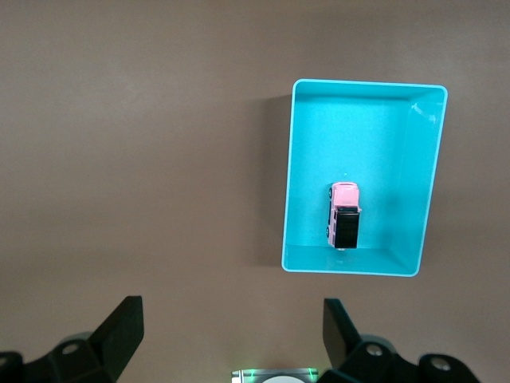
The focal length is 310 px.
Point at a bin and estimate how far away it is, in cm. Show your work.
Location: (351, 136)
Edge pixels: (287, 173), (432, 183)
Size in the image = √((432 - 287)² + (183 - 173)²) = 145 px
Actual size ≈ 25.5 cm
Distance = focal length · actual size / size in the image = 310 · 25.5 / 145 = 54.5 cm
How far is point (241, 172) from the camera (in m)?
0.611
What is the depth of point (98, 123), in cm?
59.5
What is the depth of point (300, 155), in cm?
60.5
